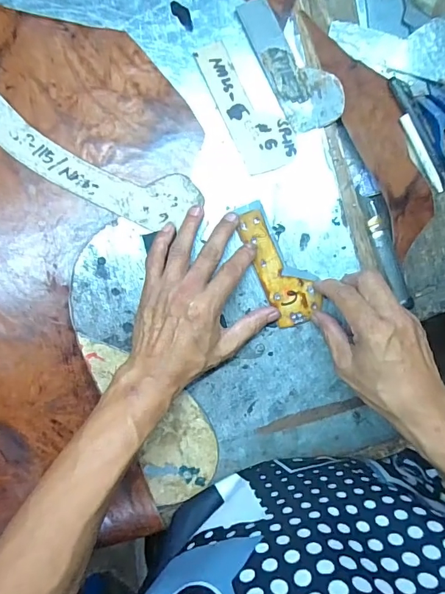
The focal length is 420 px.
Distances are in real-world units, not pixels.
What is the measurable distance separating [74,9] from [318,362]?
1.293 ft

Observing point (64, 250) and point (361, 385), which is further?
point (64, 250)

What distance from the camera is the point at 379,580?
0.24 metres

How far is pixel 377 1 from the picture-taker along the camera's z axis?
0.41 m

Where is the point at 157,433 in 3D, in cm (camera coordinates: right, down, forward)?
(-6.4, 13.5, 40.9)

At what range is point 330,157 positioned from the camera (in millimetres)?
400

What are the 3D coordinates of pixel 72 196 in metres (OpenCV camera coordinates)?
(-0.138, -0.093, 0.382)

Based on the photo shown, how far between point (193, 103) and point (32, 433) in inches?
13.61

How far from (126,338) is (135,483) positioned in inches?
5.68

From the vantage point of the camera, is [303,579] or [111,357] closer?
[303,579]

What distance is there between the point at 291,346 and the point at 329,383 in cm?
5.3

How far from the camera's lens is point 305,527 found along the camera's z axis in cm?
27.6

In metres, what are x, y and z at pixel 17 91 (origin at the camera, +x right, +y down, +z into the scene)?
(-0.181, -0.181, 0.367)

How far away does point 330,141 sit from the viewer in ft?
1.31

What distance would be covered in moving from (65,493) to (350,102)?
42.8 cm

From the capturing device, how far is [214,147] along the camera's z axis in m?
0.39

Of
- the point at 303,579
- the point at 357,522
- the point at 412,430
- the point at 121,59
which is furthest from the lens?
the point at 121,59

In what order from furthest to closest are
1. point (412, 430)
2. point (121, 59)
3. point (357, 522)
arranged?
point (121, 59) → point (412, 430) → point (357, 522)

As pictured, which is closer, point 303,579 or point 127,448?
point 303,579

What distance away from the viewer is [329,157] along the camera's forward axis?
1.311 feet

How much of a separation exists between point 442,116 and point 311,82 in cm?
14.3

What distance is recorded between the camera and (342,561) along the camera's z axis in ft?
0.80

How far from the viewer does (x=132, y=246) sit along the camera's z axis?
0.39 m
